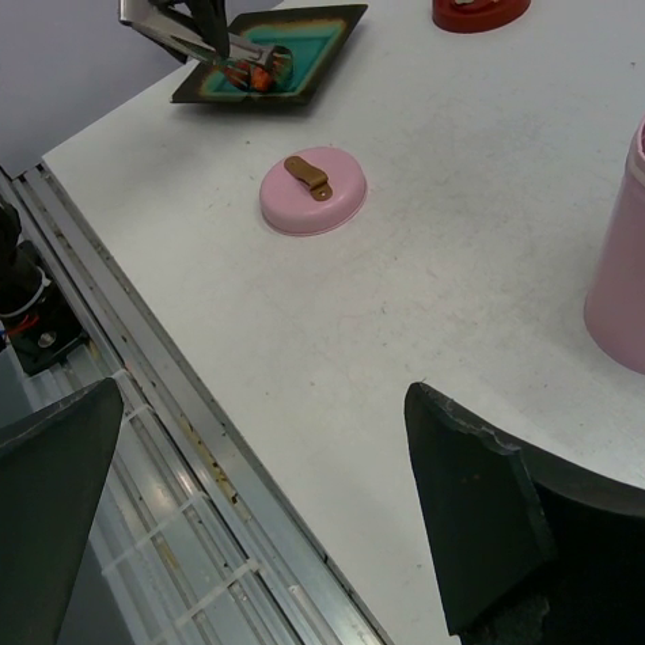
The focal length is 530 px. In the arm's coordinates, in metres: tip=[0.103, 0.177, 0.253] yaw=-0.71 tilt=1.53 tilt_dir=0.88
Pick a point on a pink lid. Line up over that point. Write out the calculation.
Pink lid: pixel (315, 204)
Spot straight below the gripper: (377, 578)
Gap right in the picture ≈ -0.024 m
Gap up in the picture ≈ 0.325 m
Picture right, in the arm's axes = (cos(yaw), sin(yaw)) = (cos(-0.71), sin(-0.71)) = (0.758, -0.652)
Picture up, in the arm's axes = (-sin(yaw), cos(yaw)) = (0.652, 0.758)
Move = gap right × picture right + gap up × picture up = -0.024 × (0.758, -0.652) + 0.325 × (0.652, 0.758) = (0.194, 0.262) m
Goal = tip + move = (0.103, 0.177) + (0.194, 0.262) = (0.297, 0.439) m
Distance to move = √(0.194² + 0.262²) = 0.326 m
Lined up before moving (within 0.02 m)? 0.326 ≥ 0.02, so no
